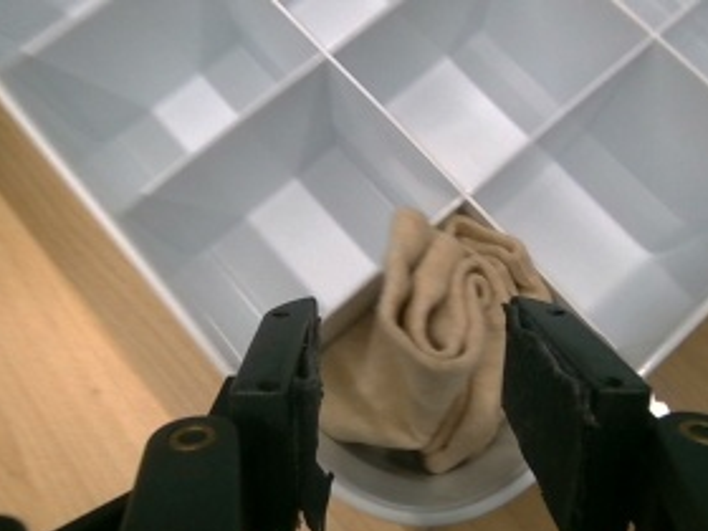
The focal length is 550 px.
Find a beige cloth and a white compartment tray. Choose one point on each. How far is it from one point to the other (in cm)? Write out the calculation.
Beige cloth: at (413, 367), depth ≈ 13.0 cm
White compartment tray: at (643, 130), depth ≈ 19.5 cm
Offset across the image ≈ 11.7 cm
Depth offset = 19.5 - 13.0 = 6.5 cm
Total distance = √(offset across the image² + depth offset²) = √(11.7² + 6.5²) = 13.4 cm
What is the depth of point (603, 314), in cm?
20.4
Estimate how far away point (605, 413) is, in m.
0.07
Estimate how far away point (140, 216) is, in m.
0.16
